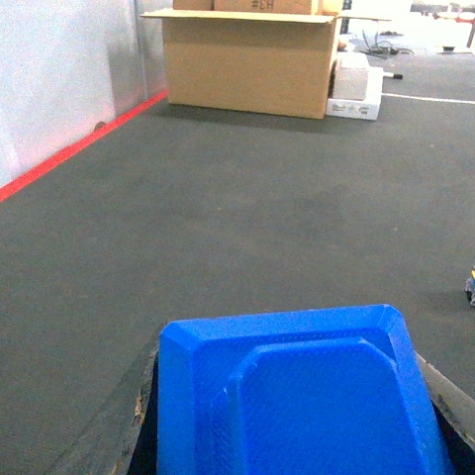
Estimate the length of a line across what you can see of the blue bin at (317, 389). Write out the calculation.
Real size ≈ 4.9 cm
Edges: (159, 389), (427, 389)
Size in the image = 427 - 159 = 268 px
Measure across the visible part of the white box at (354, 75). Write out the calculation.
Real size ≈ 8.9 cm
Edges: (334, 74), (368, 77)
Size in the image = sqrt((368 - 334)^2 + (77 - 74)^2) = 34 px
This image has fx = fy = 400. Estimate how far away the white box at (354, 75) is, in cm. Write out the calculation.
Distance from the camera = focal length * real size / size in the image = 400 * 8.9 / 34 = 104.7 cm
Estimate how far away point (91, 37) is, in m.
0.96
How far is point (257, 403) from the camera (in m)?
0.06
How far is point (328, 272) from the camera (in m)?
0.54
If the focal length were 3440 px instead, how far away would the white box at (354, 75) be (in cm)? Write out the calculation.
Distance from the camera = focal length * real size / size in the image = 3440 * 8.9 / 34 = 900.5 cm
